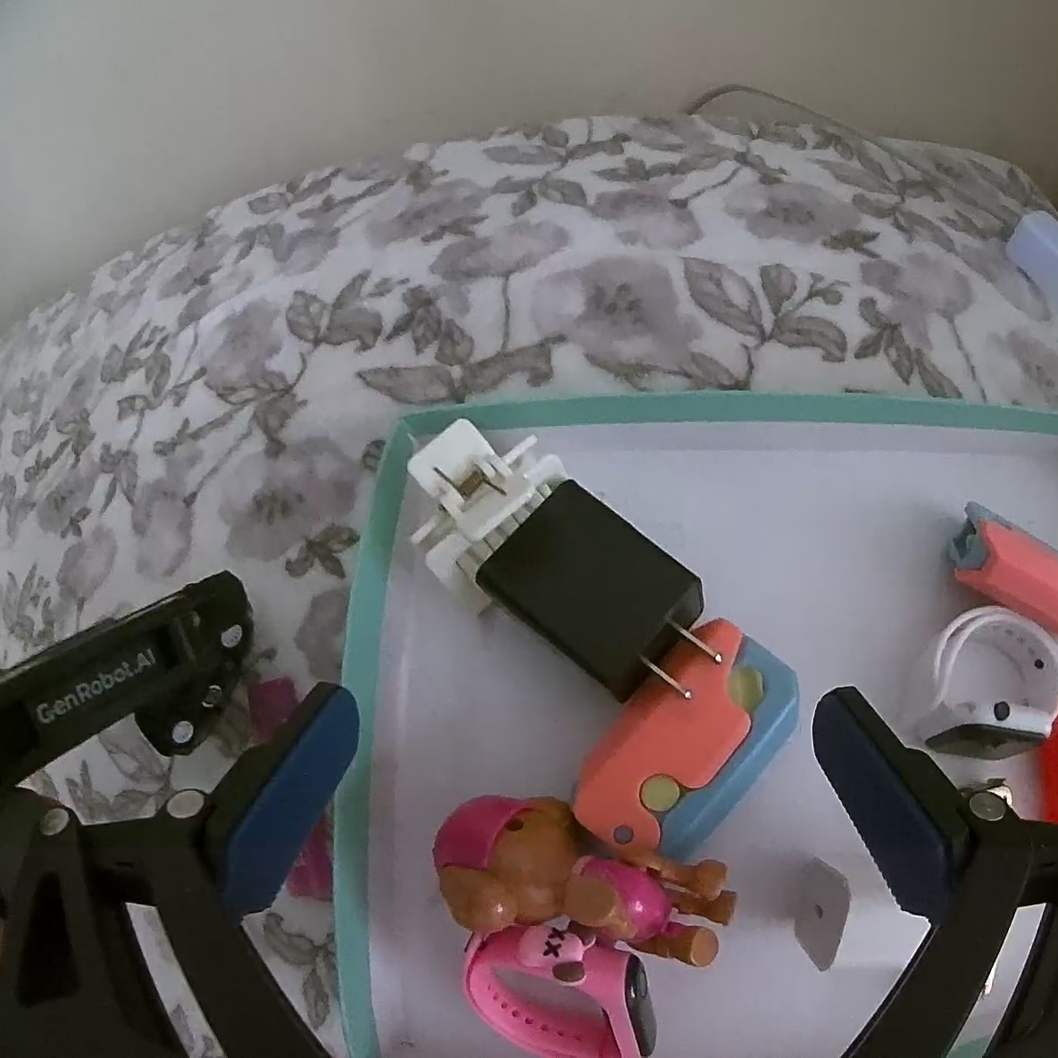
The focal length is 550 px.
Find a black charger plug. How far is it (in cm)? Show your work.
Location: (573, 572)
Endpoints: (549, 641), (638, 531)
Size in the image = sqrt((638 - 549)^2 + (641 - 531)^2) = 141 px
Physical size: about 3.8 cm
Distance = focal length * physical size / size in the image = 550 * 3.8 / 141 = 14.8 cm
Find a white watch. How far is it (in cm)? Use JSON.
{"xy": [995, 721], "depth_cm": 11.5}
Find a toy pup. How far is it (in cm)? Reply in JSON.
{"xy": [509, 862], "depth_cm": 11.7}
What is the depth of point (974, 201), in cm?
25.2
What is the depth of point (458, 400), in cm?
21.8
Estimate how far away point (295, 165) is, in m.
0.355
